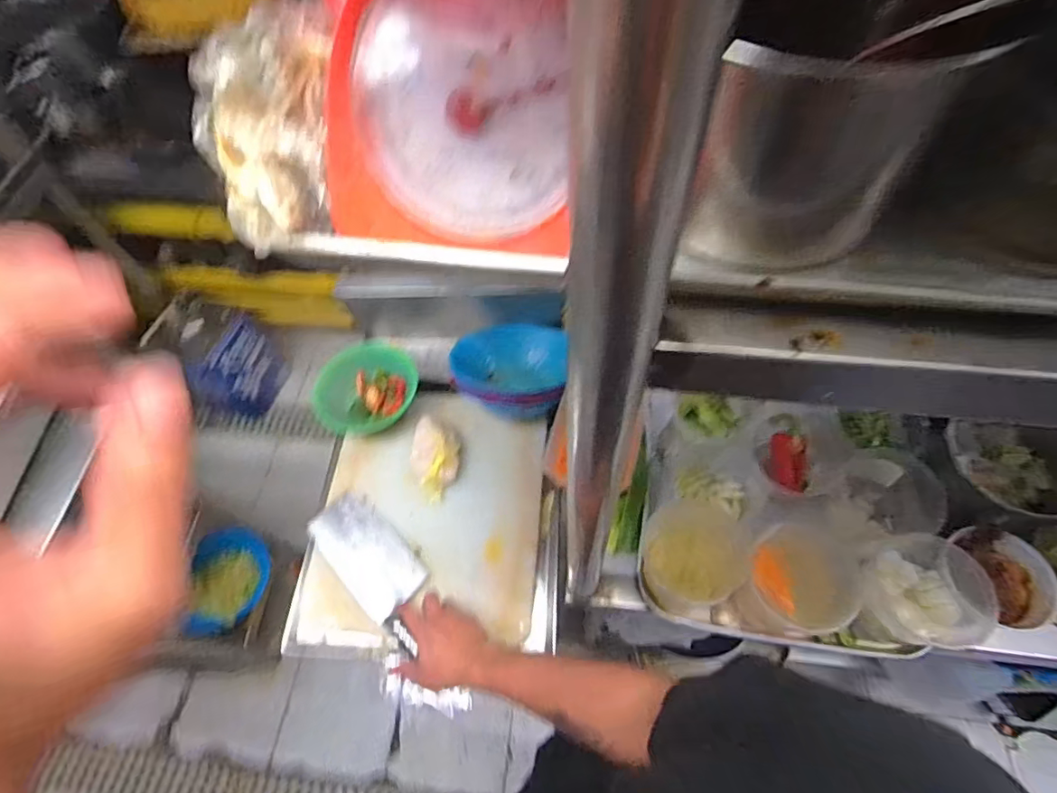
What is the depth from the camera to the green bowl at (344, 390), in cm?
89.6
